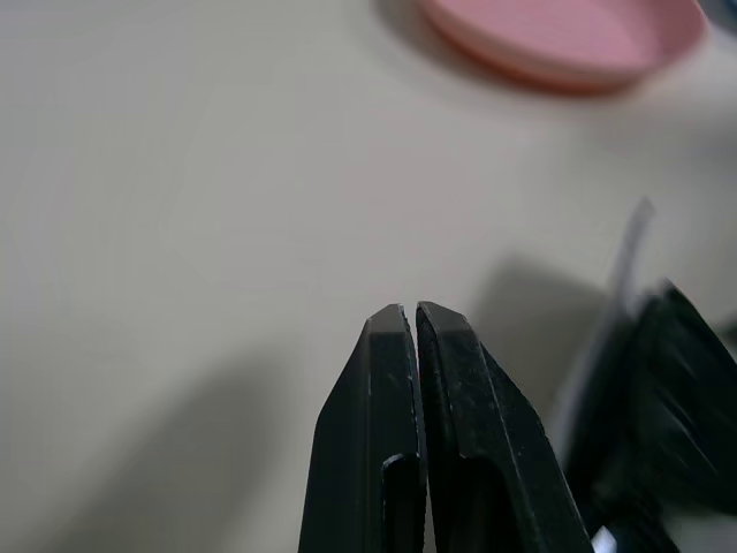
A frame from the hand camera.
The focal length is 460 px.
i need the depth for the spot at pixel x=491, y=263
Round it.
18 cm.
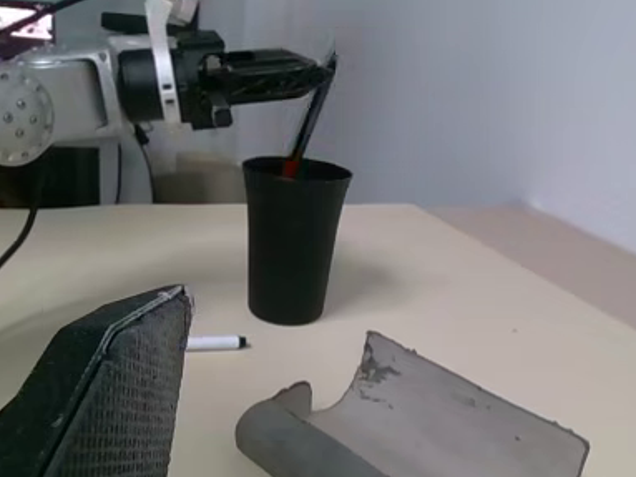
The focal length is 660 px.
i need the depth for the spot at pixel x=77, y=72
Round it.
43 cm.
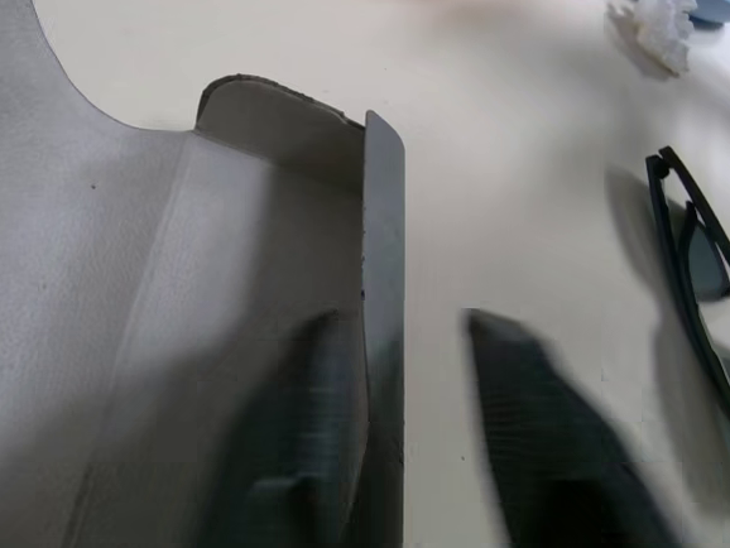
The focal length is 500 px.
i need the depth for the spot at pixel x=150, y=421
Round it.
11 cm.
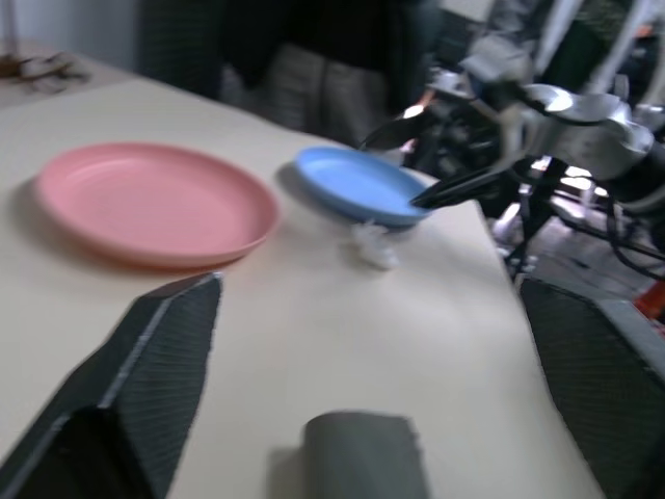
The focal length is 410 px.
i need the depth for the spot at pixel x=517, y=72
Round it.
34 cm.
